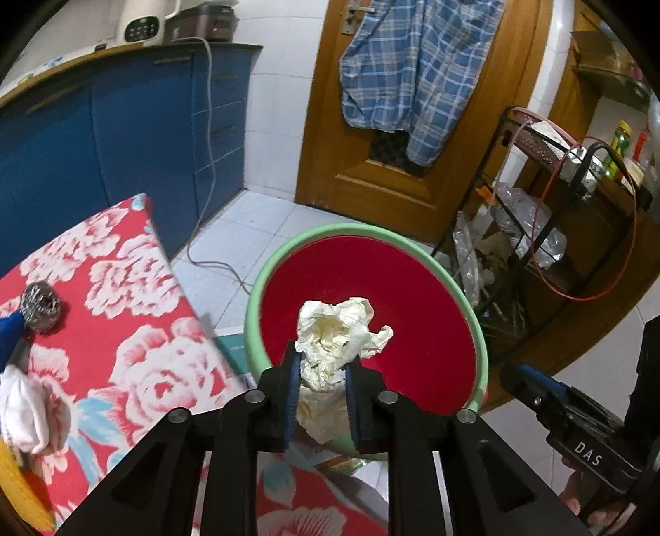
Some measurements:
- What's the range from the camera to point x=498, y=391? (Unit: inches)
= 21.5
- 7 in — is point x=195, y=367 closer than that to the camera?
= yes
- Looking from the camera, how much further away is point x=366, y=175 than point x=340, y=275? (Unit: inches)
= 28.6
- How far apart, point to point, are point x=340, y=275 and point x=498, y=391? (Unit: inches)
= 23.9
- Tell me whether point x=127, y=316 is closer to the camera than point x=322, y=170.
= yes
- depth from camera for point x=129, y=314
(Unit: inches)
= 6.1
